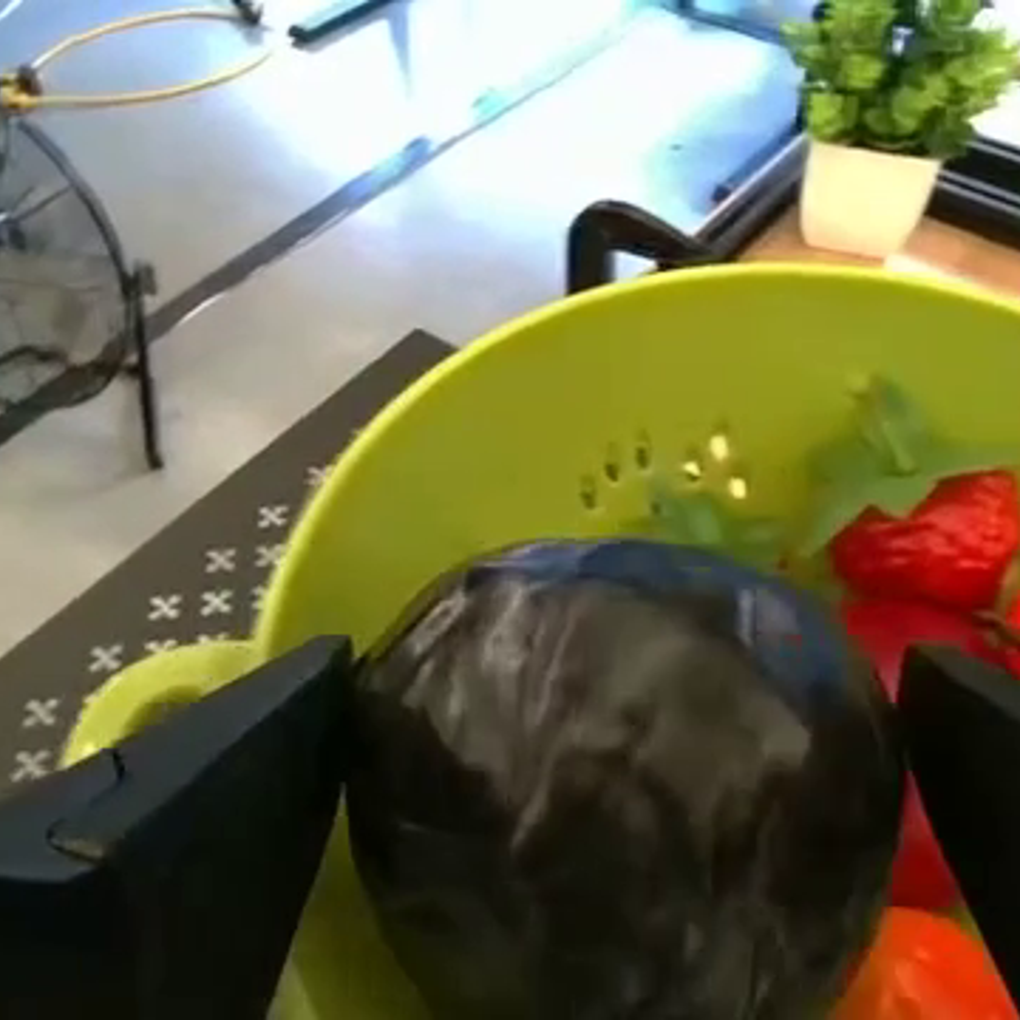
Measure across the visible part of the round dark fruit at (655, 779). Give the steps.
Real span ≈ 5.7 cm
Edges: (349, 779), (905, 779)
Apparent span = 905 − 349 = 556 px
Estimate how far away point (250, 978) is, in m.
0.080
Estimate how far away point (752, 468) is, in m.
0.179
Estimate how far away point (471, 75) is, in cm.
237.2
